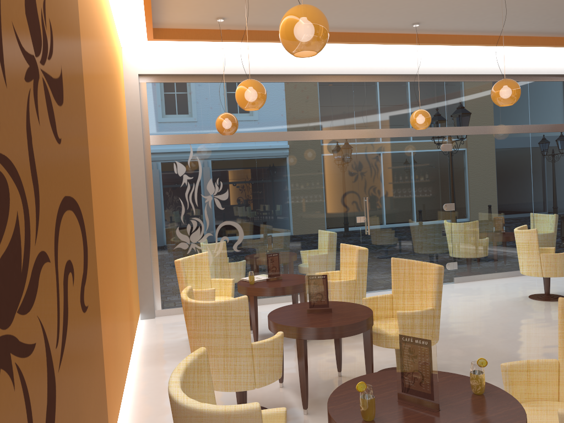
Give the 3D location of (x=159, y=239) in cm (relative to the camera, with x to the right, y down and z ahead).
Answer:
(-179, 41, 712)

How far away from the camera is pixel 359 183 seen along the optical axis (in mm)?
7841

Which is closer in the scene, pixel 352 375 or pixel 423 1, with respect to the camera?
pixel 352 375

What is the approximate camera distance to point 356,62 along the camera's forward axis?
7.69 m

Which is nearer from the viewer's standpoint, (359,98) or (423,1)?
(423,1)

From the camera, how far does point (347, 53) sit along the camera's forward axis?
7.65 m

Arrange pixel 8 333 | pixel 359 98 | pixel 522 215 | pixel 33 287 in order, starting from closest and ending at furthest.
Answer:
1. pixel 8 333
2. pixel 33 287
3. pixel 359 98
4. pixel 522 215

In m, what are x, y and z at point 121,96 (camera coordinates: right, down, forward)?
(-2.03, -1.45, 6.18)

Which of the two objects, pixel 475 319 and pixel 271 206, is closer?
pixel 475 319

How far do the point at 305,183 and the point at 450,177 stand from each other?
8.34 feet

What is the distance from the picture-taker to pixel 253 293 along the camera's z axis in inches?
211

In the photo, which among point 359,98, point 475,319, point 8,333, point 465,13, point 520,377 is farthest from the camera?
point 359,98

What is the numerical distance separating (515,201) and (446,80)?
2.44 m

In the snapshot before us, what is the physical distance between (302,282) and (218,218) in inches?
90.3

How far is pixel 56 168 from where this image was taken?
2057 mm

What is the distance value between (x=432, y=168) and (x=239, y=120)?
3313 mm

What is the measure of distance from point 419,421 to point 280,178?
5.65 metres

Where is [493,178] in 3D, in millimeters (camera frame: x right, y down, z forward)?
(3640, -574, 8417)

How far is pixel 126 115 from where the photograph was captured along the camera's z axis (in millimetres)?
6894

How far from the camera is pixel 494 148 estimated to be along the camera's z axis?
27.6 feet

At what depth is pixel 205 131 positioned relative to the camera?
725 cm

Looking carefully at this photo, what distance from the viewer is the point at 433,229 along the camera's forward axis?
26.8 ft

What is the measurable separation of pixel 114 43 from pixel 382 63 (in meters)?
4.15
